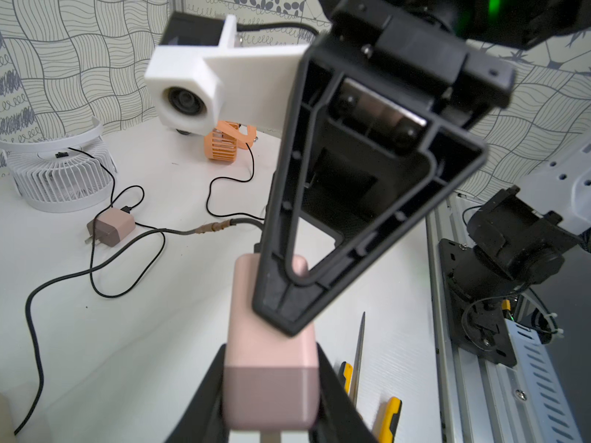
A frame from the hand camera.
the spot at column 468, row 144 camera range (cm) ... 8.3
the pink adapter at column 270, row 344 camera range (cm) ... 7.0
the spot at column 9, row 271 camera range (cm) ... 26.0
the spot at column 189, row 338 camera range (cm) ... 25.9
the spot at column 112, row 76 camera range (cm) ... 50.0
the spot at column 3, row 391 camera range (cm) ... 19.2
